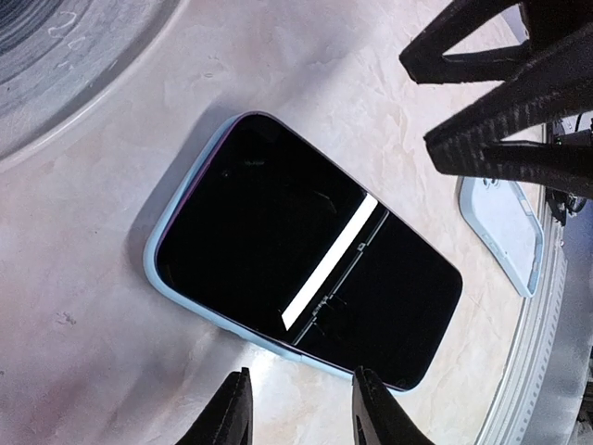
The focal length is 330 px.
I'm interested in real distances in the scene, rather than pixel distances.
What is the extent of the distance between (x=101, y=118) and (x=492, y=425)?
0.355 m

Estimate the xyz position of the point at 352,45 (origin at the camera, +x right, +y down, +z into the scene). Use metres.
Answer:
(0.032, -0.103, 0.169)

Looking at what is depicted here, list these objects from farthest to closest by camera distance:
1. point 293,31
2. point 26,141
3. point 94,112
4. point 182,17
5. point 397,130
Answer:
1. point 397,130
2. point 293,31
3. point 182,17
4. point 94,112
5. point 26,141

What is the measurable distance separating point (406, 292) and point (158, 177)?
12.1 cm

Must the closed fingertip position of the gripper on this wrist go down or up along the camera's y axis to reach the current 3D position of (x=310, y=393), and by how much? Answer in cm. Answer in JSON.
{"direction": "down", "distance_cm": 2.6}

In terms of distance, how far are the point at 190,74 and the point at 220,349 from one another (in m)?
0.110

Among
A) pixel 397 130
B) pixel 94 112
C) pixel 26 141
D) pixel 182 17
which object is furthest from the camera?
pixel 397 130

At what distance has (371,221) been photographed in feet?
0.463

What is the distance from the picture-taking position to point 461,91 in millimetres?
230

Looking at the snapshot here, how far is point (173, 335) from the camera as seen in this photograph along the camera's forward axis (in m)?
0.108

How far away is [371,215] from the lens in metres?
0.141

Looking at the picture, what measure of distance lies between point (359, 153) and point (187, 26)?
103 mm

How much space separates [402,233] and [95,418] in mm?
154

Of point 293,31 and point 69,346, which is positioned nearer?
point 69,346

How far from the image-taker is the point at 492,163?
8.3 centimetres

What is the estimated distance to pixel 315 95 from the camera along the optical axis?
0.496 feet

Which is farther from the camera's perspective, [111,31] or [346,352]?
[346,352]

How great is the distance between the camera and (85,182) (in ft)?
0.320

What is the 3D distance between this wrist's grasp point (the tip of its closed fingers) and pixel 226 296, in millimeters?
38

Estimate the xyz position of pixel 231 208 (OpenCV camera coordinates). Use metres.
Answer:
(-0.023, -0.005, 0.111)

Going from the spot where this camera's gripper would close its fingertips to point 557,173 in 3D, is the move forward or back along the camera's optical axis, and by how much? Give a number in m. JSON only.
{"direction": "back", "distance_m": 0.021}

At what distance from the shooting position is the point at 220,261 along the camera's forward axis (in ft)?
0.352

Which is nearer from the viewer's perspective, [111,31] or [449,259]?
[111,31]

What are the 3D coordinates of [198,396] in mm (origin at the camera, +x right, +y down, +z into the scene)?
(-38, 66, 110)

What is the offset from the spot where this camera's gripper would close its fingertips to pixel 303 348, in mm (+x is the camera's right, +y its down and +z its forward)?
(1, -3, 25)

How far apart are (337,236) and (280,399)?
74 mm

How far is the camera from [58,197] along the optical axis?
0.092 metres
